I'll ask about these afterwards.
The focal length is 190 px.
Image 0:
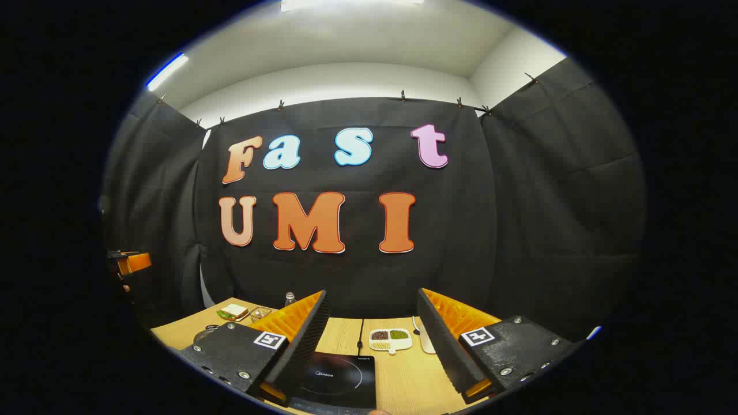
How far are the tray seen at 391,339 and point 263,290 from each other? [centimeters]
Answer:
69.6
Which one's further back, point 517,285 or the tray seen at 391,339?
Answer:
point 517,285
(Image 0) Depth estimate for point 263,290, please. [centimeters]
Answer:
77.3
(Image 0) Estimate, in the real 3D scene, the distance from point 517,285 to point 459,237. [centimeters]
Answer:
43.0
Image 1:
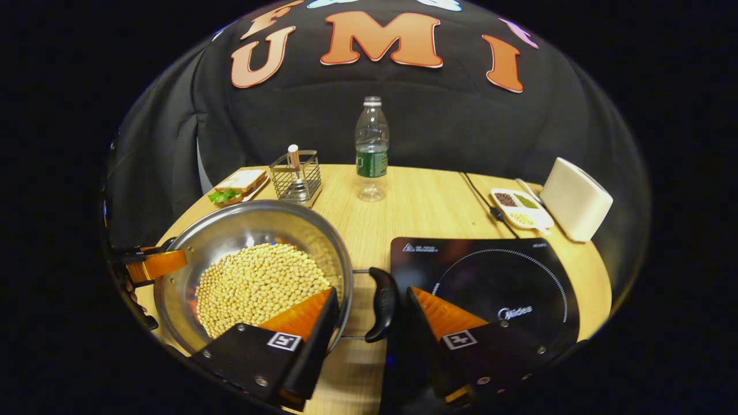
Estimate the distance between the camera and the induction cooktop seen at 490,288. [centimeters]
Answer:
15.9
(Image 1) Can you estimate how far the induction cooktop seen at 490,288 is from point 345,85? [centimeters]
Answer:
59.8
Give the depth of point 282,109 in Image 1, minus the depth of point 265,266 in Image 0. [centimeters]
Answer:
-33.6
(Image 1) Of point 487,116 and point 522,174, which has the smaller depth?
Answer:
point 487,116
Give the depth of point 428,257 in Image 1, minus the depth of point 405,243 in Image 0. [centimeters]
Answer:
-59.8
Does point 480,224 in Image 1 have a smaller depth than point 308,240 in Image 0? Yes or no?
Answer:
yes
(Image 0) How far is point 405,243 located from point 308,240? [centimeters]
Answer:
44.1
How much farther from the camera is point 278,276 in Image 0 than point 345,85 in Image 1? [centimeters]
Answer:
38.1
